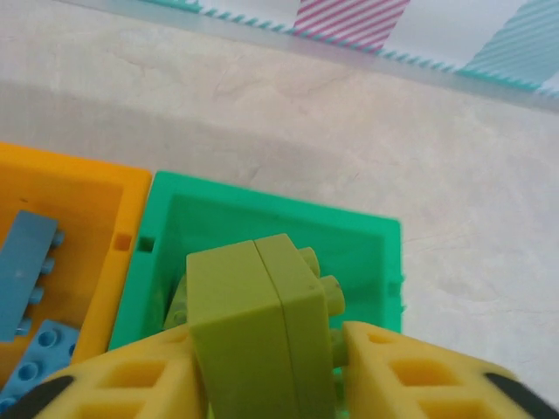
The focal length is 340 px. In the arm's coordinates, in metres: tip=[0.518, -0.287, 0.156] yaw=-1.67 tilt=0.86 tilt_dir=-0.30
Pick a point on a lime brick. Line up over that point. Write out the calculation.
Lime brick: pixel (254, 297)
Where the gripper would land: (277, 340)
Offset right in the image ≈ -0.011 m
Offset up in the image ≈ 0.009 m
Image right, in the arm's axes = (cos(yaw), sin(yaw)) = (cos(-1.67), sin(-1.67)) = (-0.099, -0.995)
Image up, in the arm's axes = (-sin(yaw), cos(yaw)) = (0.995, -0.099)
Move = offset right × image right + offset up × image up = -0.011 × (-0.099, -0.995) + 0.009 × (0.995, -0.099) = (0.010, 0.010) m
Goal = tip + move = (0.518, -0.287) + (0.010, 0.010) = (0.528, -0.277) m
Distance to move = √(0.010² + 0.010²) = 0.014 m
Lined up to begin with (within 0.02 m)? 0.014 < 0.02, so yes
